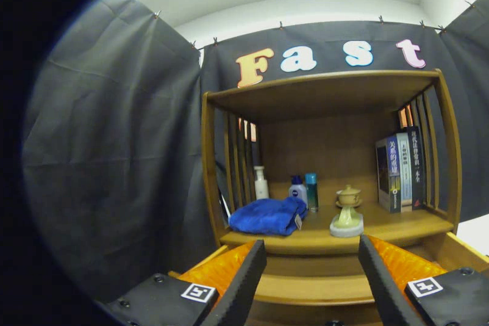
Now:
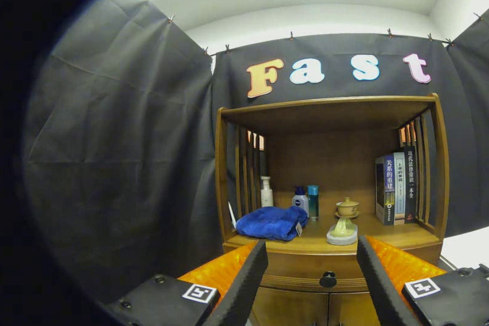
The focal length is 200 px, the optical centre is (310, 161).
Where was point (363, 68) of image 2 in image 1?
[355, 54]
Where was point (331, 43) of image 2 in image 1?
[322, 31]
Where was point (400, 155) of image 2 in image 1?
[404, 136]
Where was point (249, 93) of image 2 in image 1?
[239, 84]
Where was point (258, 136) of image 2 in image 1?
[249, 123]
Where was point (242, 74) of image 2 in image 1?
[231, 66]
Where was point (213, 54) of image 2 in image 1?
[200, 48]
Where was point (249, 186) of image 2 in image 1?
[242, 177]
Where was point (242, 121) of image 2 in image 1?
[230, 106]
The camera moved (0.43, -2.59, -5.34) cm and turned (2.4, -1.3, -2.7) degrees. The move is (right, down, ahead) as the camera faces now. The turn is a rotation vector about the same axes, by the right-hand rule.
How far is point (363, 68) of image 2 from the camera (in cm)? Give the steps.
Match in image 1: (355, 54)
Lens distortion: too large to triangulate
Depth by eye ≈ 142.7 cm
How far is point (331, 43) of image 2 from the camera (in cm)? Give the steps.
Match in image 1: (322, 31)
Lens distortion: too large to triangulate
Depth by eye ≈ 150.9 cm
